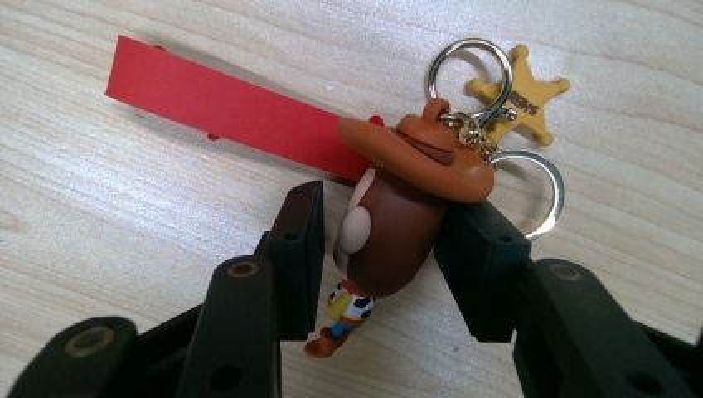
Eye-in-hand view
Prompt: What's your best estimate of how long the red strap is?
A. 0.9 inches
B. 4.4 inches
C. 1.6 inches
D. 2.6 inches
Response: D.

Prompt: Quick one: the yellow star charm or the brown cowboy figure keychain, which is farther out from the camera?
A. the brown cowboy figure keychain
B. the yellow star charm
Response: B.

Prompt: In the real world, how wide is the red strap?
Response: 0.6 inches

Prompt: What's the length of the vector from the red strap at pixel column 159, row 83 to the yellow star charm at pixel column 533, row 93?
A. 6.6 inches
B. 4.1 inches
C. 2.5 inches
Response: B.

